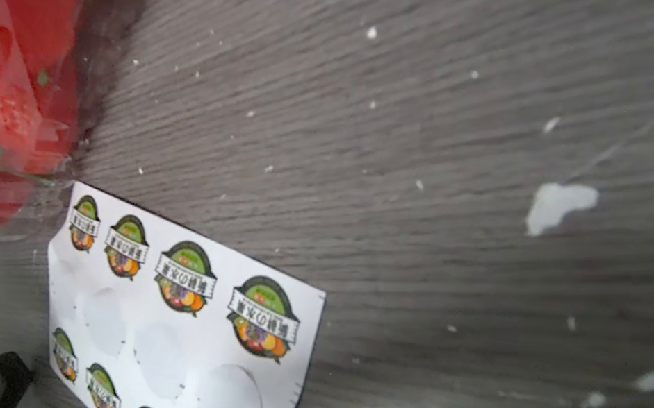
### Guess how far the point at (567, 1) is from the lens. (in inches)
around 3.3 inches

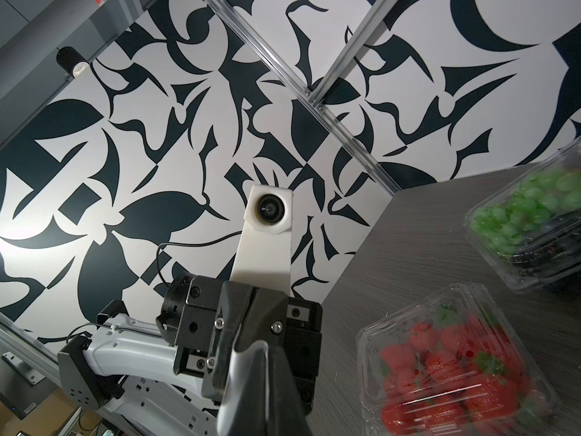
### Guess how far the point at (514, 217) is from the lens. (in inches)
around 14.1 inches

